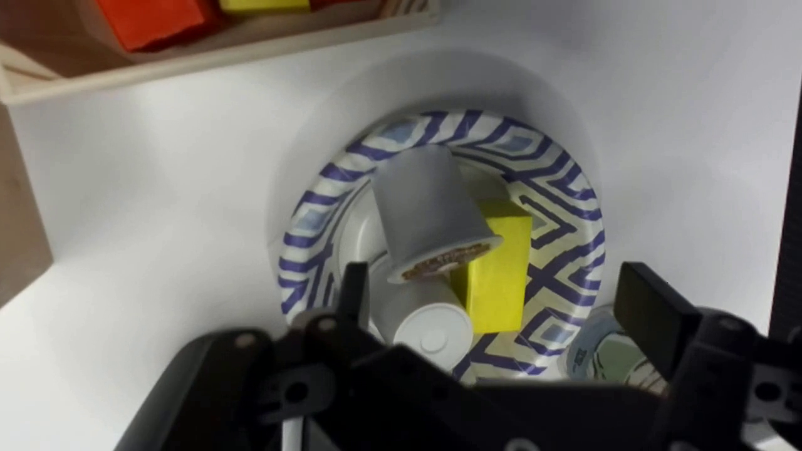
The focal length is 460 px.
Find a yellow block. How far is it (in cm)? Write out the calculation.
Position in the image: (489, 282)
Endpoints: (483, 333), (497, 200)
Apparent size = √((497 - 483)² + (333 - 200)²) = 134 px
Actual size ≈ 6.4 cm
Depth = focal length × actual size / apparent size = 460 × 6.4 / 134 = 22.0 cm
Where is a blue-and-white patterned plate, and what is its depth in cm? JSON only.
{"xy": [494, 143], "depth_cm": 18.9}
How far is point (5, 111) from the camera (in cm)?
18.4
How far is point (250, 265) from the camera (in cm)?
22.4
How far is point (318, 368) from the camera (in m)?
0.111
